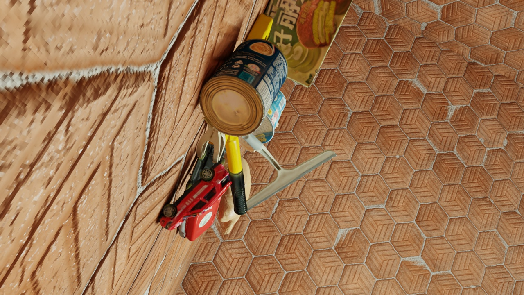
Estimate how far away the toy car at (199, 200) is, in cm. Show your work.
Endpoints: (163, 227), (228, 172)
Physical size ≈ 12.1 cm
Size in the image = √((228 − 163)² + (227 − 172)²) = 85 px
Focal length ≈ 380 px
Depth = focal length × physical size ÷ size in the image = 380 × 12.1 ÷ 85 = 54.1 cm
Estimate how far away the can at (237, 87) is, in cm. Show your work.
Endpoints: (268, 41), (218, 130)
Physical size ≈ 12.0 cm
Size in the image = √((268 − 218)² + (130 − 41)²) = 102 px
Depth = focal length × physical size ÷ size in the image = 380 × 12.0 ÷ 102 = 44.7 cm
